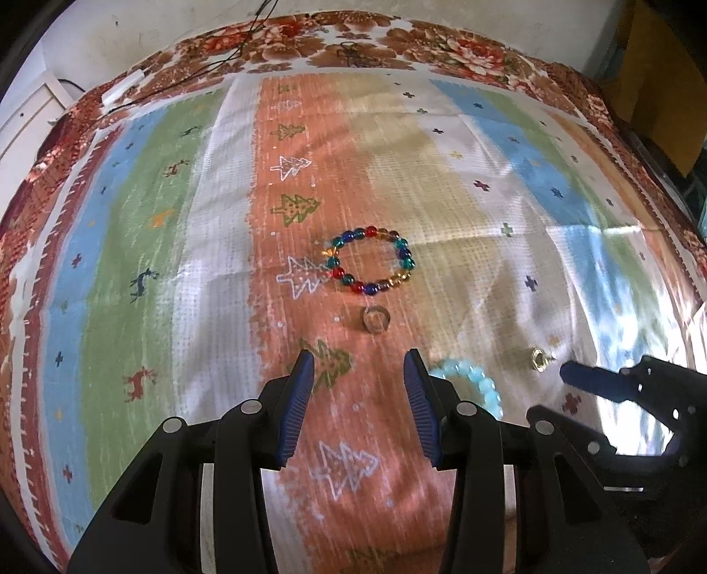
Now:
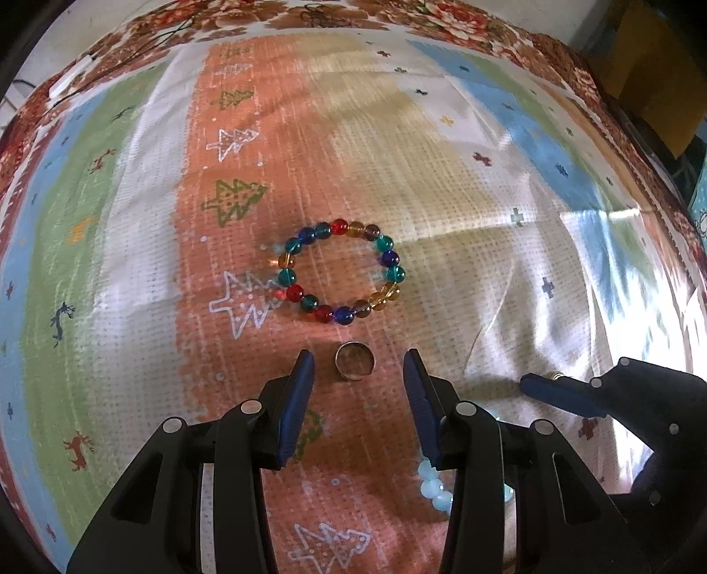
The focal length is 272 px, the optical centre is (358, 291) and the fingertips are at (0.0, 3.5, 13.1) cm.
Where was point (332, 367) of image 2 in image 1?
[360, 323]
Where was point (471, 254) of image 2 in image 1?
[465, 254]
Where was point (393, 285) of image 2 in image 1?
[407, 272]
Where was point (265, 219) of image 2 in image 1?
[318, 224]
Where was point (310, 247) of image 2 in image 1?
[350, 244]
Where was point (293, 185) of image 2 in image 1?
[338, 201]
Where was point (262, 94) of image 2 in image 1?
[311, 129]
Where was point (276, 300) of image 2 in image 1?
[325, 277]
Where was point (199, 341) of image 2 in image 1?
[266, 300]
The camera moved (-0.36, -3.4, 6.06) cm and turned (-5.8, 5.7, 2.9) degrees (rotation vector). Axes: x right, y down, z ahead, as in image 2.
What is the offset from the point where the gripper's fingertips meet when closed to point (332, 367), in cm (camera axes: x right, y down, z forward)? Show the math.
Same point in image 1: (360, 323)
Lens distortion: small
Corrected for the turn = (360, 323) rotated by (5.8, -5.7, -2.9) degrees = (334, 296)
Disparity in y = 296 - 367 = -71 px
Pixels from centre = 296 - 291 = 5 px
Depth = (focal length · move down - pixels from centre · move ahead) / disparity = (272 · (-3.4) - 5 · 6.06) / (-71) = (-924.8 - 30.3) / (-71) = -955.1 / (-71) = 13.5 cm
Right of the camera = (x - centre x) · depth / focal length = (332 - 358) · 13.5 / 272 = -1.3 cm
Down from the camera = (y - centre y) · depth / focal length = (367 - 291) · 13.5 / 272 = 3.8 cm
Offset = (right, down, depth) - fingertips = (-1.3, 3.8, 13.5) - (0.0, 3.5, 13.1) = (-1.3, 0.3, 0.4) cm
If I closed now, would that point be between the fingertips? yes
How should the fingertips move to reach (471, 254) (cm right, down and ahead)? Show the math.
Same point in image 1: (465, 254)
Lens distortion: small
Corrected for the turn = (465, 254) rotated by (5.8, -5.7, -2.9) degrees = (434, 223)
Disparity in x = 434 - 471 = -37 px
Pixels from centre = 434 - 358 = 76 px
Depth = (focal length · move right - pixels from centre · move ahead) / disparity = (272 · (-0.36) - 76 · 6.06) / (-37) = (-97.92 - 460.56) / (-37) = -558.48 / (-37) = 15.1 cm
Right of the camera ≈ 6.7 cm
Down from the camera ≈ -2.2 cm
Offset = (right, down, depth) - fingertips = (6.7, -2.2, 15.1) - (0.0, 3.5, 13.1) = (6.7, -5.7, 2.0) cm
If I closed now, would that point be between the fingertips? no
